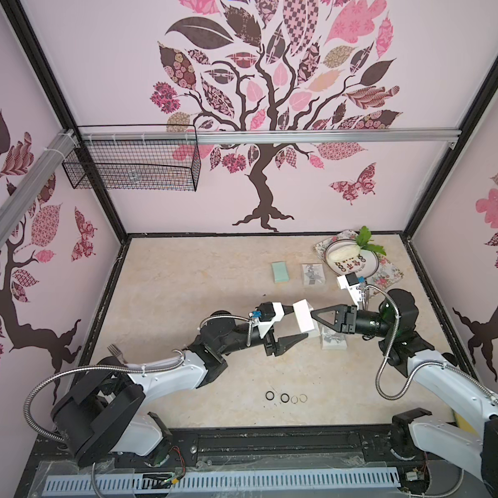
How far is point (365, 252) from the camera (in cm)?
114.4
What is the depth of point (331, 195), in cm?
115.3
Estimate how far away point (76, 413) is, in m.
0.438
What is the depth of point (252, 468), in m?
0.725
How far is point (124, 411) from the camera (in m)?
0.426
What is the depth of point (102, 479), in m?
0.714
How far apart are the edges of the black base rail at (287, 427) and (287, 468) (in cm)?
8.9
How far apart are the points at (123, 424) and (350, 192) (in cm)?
103.7
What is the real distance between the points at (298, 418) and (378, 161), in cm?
87.0
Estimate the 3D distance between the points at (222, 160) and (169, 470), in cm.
91.2
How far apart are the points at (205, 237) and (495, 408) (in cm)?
101.7
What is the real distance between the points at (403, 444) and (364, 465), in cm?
12.3
